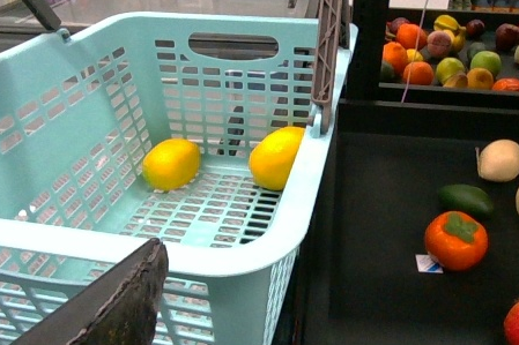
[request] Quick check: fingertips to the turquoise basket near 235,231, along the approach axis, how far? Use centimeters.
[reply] 31.1 centimeters
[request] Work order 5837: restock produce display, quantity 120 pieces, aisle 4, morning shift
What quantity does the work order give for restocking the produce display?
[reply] The work order gives a quantity of 120 pieces.
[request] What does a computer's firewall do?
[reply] A firewall monitors network traffic and blocks connections that aren't allowed.
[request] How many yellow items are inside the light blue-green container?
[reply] There are two yellow items inside it.
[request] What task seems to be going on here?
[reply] Produce seems to be getting picked up and moved at a shop-like display.
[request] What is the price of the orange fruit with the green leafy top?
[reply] Can't tell from the photo.
